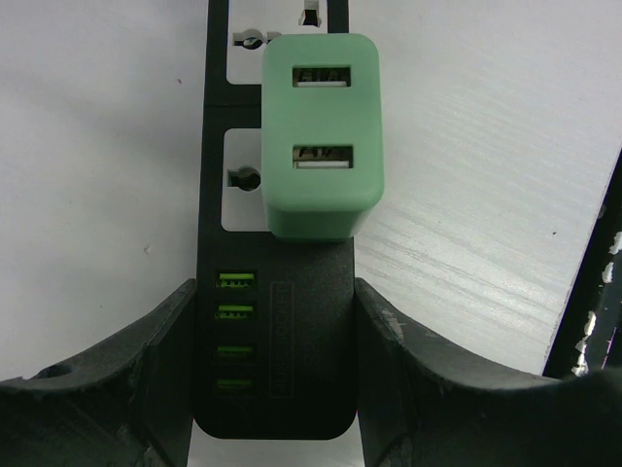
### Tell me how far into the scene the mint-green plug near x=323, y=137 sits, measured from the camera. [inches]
The mint-green plug near x=323, y=137 sits about 3.4 in away.

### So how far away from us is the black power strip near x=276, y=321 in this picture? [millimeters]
I'd estimate 124 mm.

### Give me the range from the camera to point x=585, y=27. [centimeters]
Maybe 18.1 cm.

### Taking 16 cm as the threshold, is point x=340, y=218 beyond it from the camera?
No.

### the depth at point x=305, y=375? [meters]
It's roughly 0.122 m from the lens.

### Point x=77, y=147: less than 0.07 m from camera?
No.

